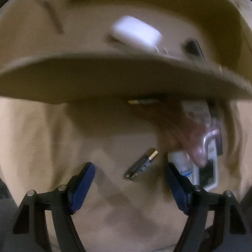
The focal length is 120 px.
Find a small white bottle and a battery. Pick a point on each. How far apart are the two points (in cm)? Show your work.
Small white bottle: at (182, 165), depth ≈ 11.2 cm
Battery: at (143, 165), depth ≈ 12.2 cm
Offset in the image plane ≈ 4.1 cm
Depth offset = 12.2 - 11.2 = 1.0 cm
Distance = sqrt(offset in the image plane^2 + depth offset^2) = sqrt(4.1^2 + 1.0^2) = 4.2 cm
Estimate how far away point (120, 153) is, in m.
0.120
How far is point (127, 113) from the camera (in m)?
0.123
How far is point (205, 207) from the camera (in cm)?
5.2
